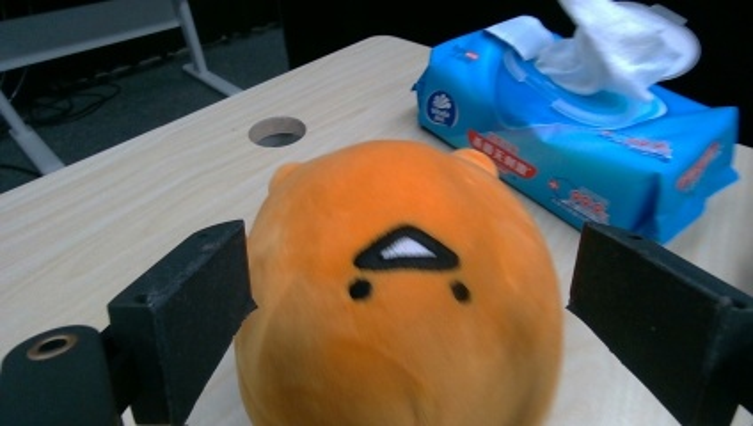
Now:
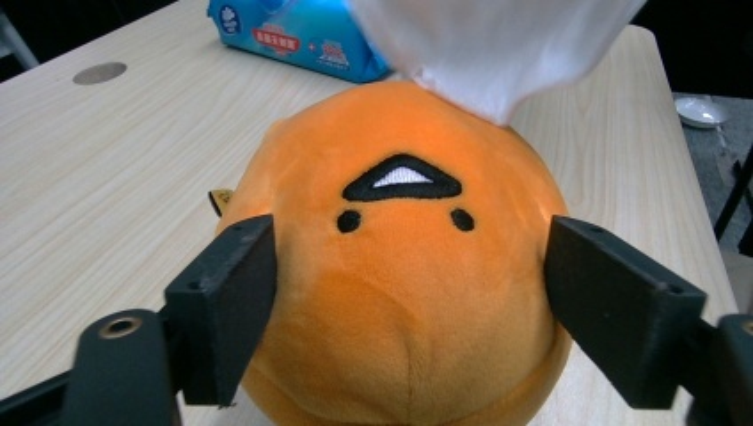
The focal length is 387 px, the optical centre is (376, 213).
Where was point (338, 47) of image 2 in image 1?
[601, 203]
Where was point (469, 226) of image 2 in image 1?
moved
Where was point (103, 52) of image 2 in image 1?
[283, 99]
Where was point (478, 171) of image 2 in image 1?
moved
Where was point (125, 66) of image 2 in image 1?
[304, 128]
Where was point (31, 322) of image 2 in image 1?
out of view
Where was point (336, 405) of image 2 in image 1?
out of view
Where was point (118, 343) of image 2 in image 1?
on the gripper
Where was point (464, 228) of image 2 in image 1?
moved
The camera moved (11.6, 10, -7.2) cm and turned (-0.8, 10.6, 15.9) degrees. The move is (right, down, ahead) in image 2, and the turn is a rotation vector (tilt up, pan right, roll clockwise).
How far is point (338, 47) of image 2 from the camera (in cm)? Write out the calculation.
Same point in image 1: (601, 203)
Lens distortion: small
Without the rotation = (601, 203) rotated by (0.8, -10.6, -15.9) degrees = (504, 152)
Parallax in x = 504 - 338 = 166 px
Pixels from centre = 504 - 376 = 128 px
Depth = (focal length · move right - pixels from centre · move ahead) / parallax = (387 · 11.6 - 128 · (-7.2)) / 166 = (4489.2 - (-921.6)) / 166 = 5410.8 / 166 = 32.6 cm
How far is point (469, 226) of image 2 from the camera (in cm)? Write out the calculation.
Same point in image 1: it moved, so can't triangulate
Estimated depth ≈ 8.6 cm
